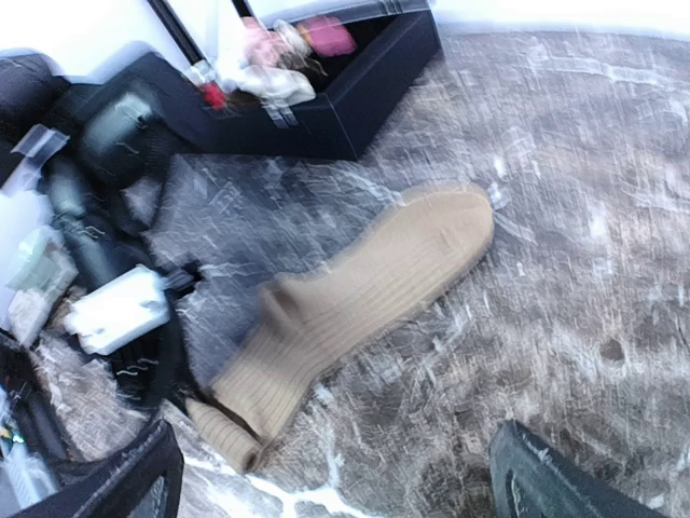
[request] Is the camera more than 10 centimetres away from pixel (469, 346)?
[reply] Yes.
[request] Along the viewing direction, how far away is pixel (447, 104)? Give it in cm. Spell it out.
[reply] Thirty-five centimetres.
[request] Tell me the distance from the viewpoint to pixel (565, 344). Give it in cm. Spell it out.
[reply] Eighteen centimetres.
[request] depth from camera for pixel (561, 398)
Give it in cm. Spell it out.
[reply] Sixteen centimetres.
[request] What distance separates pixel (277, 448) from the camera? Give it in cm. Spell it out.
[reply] Twenty-one centimetres.
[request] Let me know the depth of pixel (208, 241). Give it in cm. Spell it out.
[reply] Thirty-seven centimetres.
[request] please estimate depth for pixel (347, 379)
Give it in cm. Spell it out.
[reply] Twenty-two centimetres.
